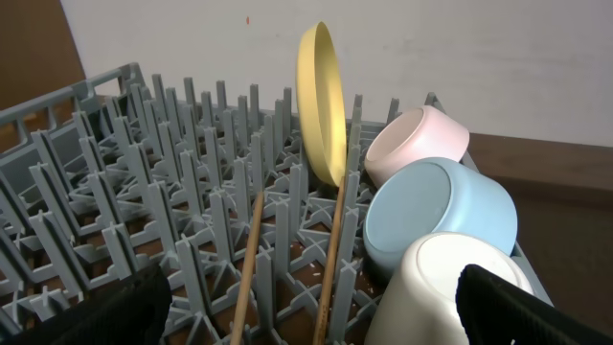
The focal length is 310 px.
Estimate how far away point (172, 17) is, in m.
0.548
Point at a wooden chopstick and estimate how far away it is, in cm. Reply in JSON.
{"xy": [324, 321], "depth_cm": 22.7}
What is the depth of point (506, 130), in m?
0.587
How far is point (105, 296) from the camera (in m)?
0.070
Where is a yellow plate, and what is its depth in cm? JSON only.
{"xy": [316, 134], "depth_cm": 28.4}
